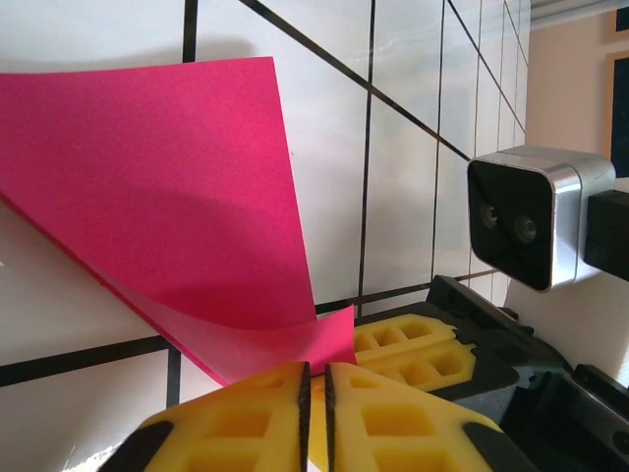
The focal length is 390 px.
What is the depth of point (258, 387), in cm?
7.7
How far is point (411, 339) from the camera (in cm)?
13.5
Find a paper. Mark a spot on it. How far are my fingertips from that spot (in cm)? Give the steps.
Where the fingertips would meet: pixel (318, 379), depth ≈ 9.4 cm
Paper: pixel (151, 171), depth ≈ 9.3 cm
Forward = object depth - fingertip depth = 9.3 - 9.4 = -0.1 cm
Right of the fingertips ≈ -4.0 cm
Down from the fingertips ≈ -5.0 cm
Distance = √(forward² + right² + down²) = √((-0.1)² + (-4.0)² + (-5.0)²) = 6.4 cm
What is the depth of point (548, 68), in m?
0.63
